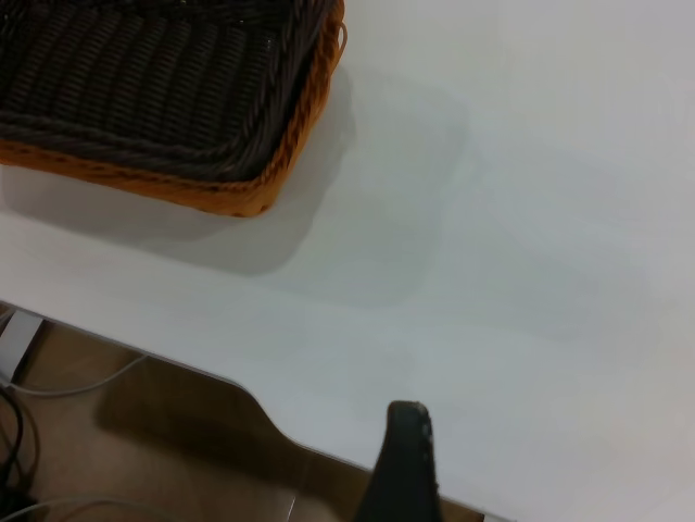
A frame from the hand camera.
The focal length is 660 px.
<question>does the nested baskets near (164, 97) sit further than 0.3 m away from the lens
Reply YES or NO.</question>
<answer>YES</answer>
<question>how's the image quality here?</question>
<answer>It's a bit soft and grainy, with the dark gripper tip at the bottom blurred.</answer>
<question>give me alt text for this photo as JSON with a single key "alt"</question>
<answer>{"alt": "Woven basketwork in dark brown and orange on a white tabletop, with cables on the floor below"}</answer>
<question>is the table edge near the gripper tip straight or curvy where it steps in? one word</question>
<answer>Curvy</answer>
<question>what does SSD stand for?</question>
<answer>Solid-state drive</answer>
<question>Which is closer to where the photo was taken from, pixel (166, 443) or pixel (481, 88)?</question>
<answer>pixel (481, 88)</answer>
